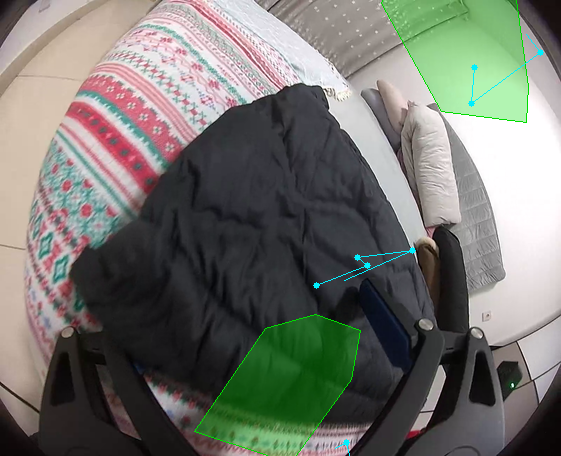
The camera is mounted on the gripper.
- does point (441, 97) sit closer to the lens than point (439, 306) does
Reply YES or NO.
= NO
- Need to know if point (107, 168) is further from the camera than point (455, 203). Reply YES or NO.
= NO
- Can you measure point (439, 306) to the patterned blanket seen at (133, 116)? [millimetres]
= 734
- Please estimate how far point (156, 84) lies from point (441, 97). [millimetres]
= 2413
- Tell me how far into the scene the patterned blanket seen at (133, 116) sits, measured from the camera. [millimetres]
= 101
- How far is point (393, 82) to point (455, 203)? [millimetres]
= 1572
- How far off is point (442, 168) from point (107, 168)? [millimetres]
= 1570
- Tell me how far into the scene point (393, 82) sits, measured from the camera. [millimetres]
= 1750
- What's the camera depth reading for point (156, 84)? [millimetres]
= 119
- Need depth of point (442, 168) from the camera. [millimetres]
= 1069
